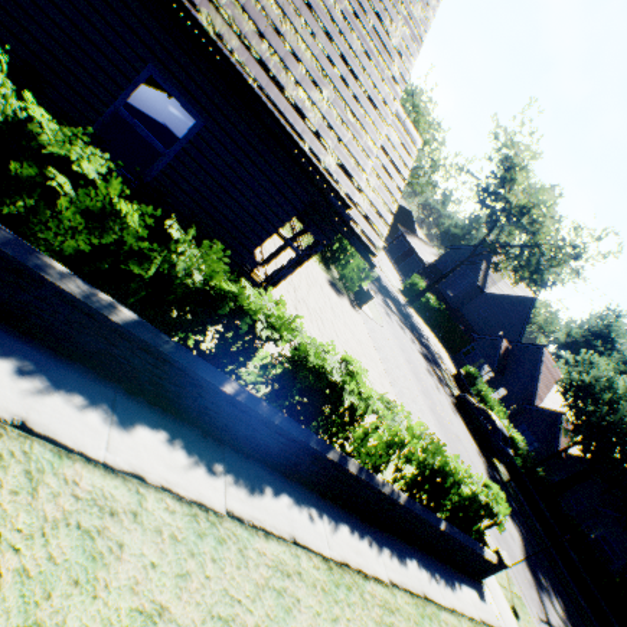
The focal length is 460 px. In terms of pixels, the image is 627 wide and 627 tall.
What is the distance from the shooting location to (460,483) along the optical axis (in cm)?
1014

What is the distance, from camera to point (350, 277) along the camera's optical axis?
23.9 metres

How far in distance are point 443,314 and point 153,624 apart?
4706cm

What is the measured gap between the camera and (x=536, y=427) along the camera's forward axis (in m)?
38.2

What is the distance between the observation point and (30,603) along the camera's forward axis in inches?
136

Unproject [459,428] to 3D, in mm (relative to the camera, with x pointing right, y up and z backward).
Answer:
(7916, -6297, -24462)

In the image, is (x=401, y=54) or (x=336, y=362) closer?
(x=336, y=362)

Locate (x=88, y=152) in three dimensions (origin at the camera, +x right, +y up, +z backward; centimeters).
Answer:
(-240, 171, -513)

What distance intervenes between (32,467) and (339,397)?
4.62m

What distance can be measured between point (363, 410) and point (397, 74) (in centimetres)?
677

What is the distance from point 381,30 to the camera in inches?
368

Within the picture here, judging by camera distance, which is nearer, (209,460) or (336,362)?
(209,460)

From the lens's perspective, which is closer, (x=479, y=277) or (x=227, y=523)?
(x=227, y=523)

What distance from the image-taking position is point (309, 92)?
7693mm

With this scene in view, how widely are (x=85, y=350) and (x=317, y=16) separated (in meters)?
6.55

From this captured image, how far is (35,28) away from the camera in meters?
6.28

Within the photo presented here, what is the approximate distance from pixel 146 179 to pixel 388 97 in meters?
4.97

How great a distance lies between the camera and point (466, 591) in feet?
34.7

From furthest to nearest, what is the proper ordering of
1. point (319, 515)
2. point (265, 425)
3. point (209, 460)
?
1. point (319, 515)
2. point (265, 425)
3. point (209, 460)

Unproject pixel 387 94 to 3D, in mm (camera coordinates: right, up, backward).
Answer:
(1455, 4262, -9295)

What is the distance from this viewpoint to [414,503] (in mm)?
9289

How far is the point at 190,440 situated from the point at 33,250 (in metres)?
2.96

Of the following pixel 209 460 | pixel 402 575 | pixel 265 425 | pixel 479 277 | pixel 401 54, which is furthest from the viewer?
pixel 479 277
